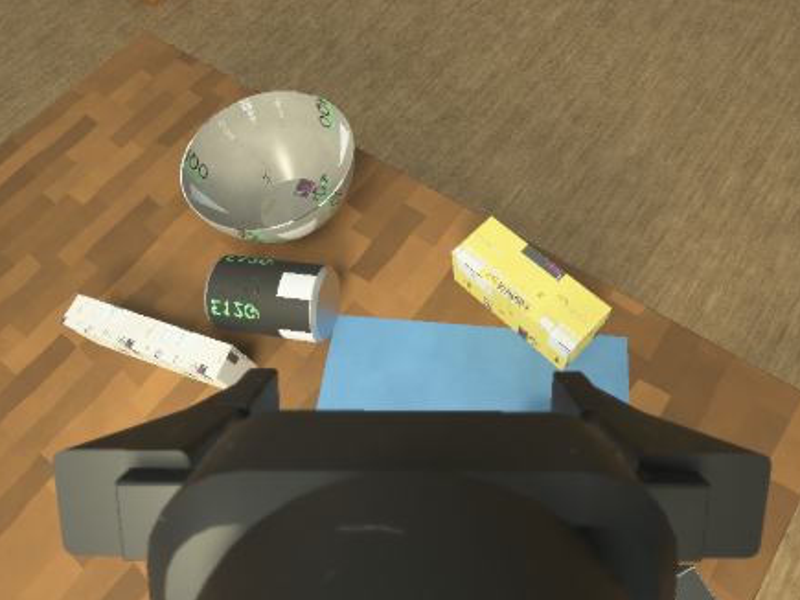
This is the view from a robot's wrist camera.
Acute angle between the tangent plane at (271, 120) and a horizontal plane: 67°
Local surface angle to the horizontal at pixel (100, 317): 0°
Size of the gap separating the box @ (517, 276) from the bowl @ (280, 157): 5 inches
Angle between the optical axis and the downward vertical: 27°
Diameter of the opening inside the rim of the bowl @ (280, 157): 7 inches
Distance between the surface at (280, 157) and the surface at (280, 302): 9 inches
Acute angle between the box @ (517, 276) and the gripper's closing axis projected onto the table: 46°
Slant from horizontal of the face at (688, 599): 1°
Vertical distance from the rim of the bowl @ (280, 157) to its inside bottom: 3 inches
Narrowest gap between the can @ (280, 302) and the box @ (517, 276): 4 inches
